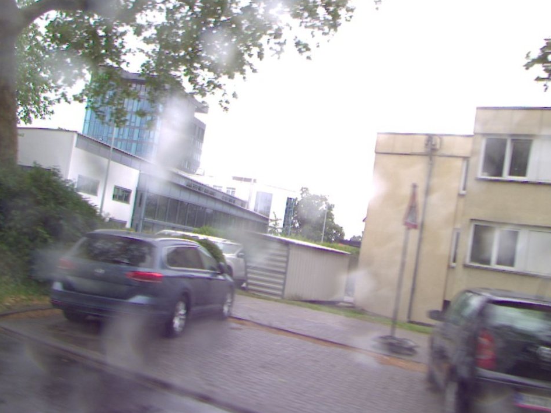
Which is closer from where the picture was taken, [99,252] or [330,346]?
[99,252]

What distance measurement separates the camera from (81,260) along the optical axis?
818cm

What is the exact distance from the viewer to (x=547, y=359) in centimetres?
527

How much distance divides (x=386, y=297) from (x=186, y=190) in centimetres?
5118

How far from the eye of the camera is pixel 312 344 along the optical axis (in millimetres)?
9980

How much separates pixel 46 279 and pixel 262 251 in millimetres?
10696

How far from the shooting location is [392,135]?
959 inches

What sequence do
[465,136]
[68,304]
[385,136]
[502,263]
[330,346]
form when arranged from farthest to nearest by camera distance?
[385,136], [465,136], [502,263], [330,346], [68,304]

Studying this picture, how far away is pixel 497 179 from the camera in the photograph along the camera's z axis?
18310 mm

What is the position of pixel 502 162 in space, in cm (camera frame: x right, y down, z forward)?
(739, -136, 1825)

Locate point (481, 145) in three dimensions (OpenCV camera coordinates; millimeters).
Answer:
(6868, -1921, 18748)

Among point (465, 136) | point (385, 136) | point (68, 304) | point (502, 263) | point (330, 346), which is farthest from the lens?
point (385, 136)

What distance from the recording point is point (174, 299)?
837 centimetres

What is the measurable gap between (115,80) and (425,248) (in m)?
13.8

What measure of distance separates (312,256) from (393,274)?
4351 millimetres

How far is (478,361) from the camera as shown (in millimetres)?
5409

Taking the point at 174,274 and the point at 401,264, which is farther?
the point at 401,264

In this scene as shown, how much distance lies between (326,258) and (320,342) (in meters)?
11.8

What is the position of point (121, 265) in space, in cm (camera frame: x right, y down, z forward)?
(-211, 81, 811)

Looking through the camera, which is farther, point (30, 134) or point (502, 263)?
point (30, 134)

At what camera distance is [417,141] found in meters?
23.8

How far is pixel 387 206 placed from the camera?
2410 cm

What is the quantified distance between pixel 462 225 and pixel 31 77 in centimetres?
3686
